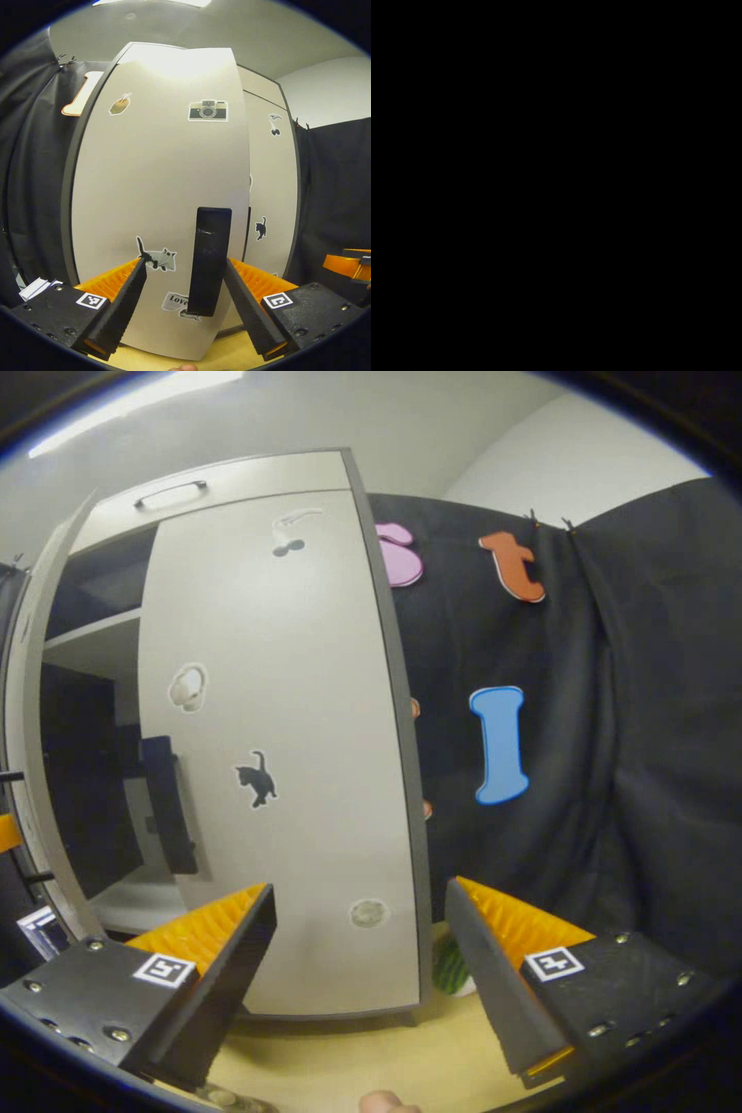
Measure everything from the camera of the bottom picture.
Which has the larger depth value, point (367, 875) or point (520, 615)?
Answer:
point (520, 615)
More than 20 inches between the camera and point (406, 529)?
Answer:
Yes.
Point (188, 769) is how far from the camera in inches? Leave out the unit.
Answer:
10.0
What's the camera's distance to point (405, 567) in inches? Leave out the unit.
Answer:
24.0
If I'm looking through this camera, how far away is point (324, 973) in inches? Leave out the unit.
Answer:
10.7
